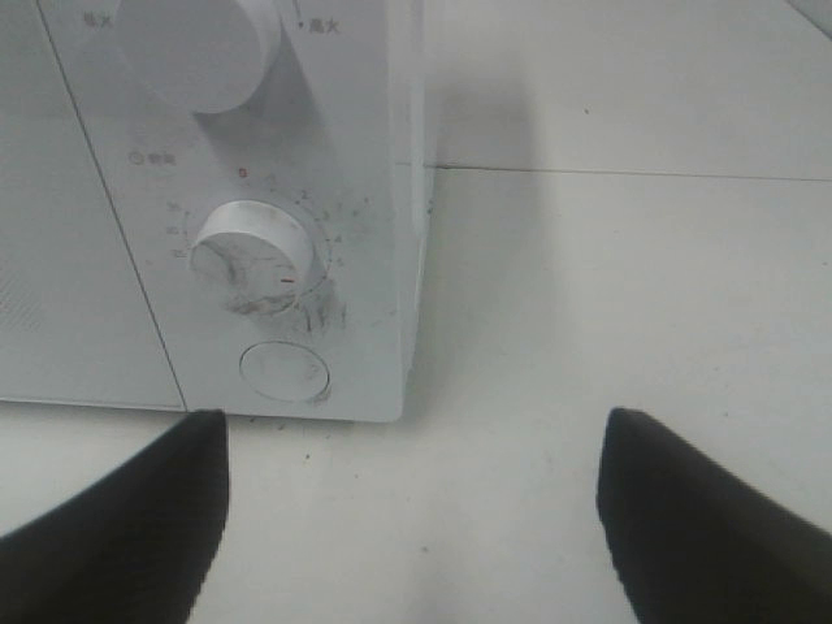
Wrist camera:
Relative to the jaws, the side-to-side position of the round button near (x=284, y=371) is 0.050 metres left.
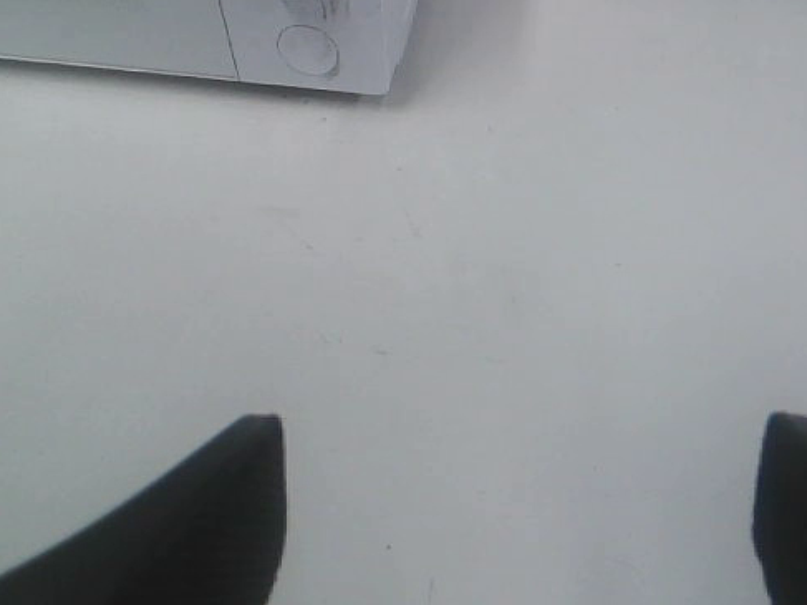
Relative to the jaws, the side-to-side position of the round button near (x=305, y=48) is 0.122 metres left.
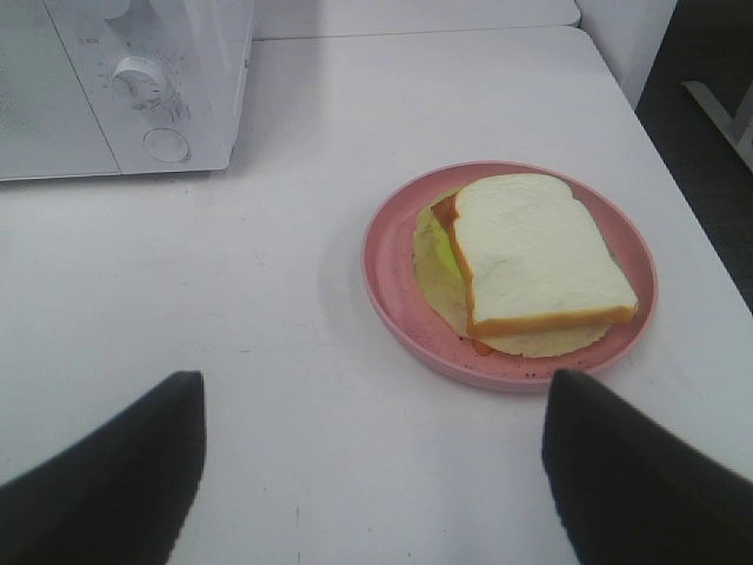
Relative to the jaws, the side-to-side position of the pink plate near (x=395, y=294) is 0.021 metres right.
